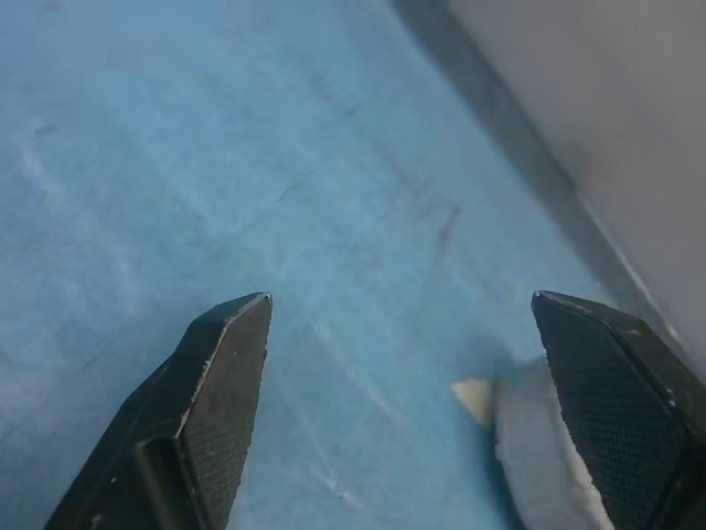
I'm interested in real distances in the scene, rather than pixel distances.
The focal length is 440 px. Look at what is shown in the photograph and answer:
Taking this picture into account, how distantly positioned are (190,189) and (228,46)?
91mm

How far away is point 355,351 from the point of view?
157mm

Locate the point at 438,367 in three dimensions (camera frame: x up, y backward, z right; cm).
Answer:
(-4.3, -18.8, 3.7)

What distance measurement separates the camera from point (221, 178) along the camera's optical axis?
5.95 inches

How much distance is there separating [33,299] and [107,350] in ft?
0.062

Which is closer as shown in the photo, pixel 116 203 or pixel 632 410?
pixel 632 410

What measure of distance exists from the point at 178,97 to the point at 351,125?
0.105m

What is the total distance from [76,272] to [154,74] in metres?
0.085

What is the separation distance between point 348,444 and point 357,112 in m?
0.186

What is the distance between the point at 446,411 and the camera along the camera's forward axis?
17.7 cm

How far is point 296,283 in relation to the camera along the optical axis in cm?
15.2

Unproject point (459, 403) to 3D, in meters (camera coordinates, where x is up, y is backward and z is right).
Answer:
(-0.059, -0.186, 0.046)

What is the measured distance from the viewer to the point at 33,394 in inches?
3.40

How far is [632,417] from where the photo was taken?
6.7 cm

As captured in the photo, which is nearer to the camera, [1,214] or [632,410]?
[632,410]

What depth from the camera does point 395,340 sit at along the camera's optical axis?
0.176 m

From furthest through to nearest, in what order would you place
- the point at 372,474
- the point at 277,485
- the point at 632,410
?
the point at 372,474, the point at 277,485, the point at 632,410

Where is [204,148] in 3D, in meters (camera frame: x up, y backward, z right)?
(0.042, -0.152, -0.052)

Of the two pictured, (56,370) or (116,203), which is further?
(116,203)

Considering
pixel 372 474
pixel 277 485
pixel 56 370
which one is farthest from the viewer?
pixel 372 474

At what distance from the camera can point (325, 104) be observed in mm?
229

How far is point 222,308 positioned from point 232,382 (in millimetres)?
19

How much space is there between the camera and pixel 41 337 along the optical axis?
0.092 metres
